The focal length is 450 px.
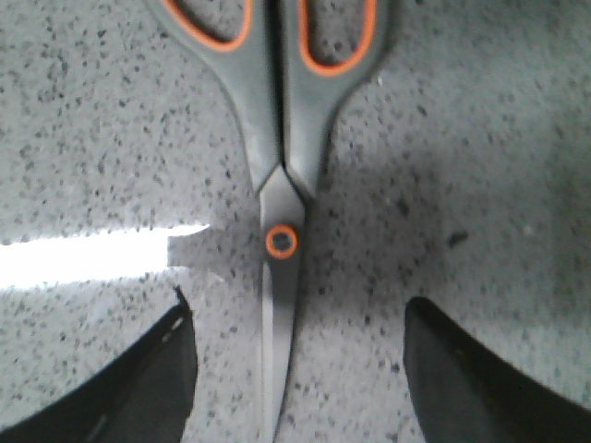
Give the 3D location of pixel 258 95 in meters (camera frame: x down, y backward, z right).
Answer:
(-0.037, -0.145, -0.013)

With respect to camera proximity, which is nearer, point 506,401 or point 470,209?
point 506,401

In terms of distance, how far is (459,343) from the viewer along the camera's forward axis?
0.091 m

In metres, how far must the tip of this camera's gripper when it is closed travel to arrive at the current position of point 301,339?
0.052

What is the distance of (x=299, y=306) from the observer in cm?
16.5

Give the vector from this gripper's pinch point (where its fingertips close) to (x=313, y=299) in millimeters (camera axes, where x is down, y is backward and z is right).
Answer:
(0, -48, 5)

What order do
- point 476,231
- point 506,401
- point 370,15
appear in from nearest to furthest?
1. point 506,401
2. point 370,15
3. point 476,231

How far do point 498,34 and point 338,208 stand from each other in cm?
7.9

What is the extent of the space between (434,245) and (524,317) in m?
0.043

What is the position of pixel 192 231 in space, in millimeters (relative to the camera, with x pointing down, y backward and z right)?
(7, -161, -38)

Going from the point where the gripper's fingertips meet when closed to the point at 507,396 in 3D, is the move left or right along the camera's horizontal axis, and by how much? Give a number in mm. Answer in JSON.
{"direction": "right", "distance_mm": 33}

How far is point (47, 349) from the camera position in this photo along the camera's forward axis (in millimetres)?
166

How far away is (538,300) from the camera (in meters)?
0.166

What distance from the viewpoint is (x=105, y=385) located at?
0.260 ft

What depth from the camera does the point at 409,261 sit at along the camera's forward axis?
0.535ft

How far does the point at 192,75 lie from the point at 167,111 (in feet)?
0.049

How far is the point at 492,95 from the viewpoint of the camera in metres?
0.155

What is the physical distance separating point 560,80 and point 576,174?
33 mm

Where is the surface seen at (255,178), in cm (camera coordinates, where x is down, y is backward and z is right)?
(-1.1, -15.3, -1.5)

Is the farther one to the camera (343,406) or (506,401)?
(343,406)

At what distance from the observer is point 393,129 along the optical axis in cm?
15.6

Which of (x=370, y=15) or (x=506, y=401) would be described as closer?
(x=506, y=401)

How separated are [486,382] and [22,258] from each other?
15.5 cm

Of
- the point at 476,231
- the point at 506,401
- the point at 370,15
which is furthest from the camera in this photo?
the point at 476,231

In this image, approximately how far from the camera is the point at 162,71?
0.153 metres

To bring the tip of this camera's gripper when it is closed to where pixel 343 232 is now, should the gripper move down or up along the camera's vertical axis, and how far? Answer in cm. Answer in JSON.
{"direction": "up", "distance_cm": 2.5}

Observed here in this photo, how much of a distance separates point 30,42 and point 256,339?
128 mm
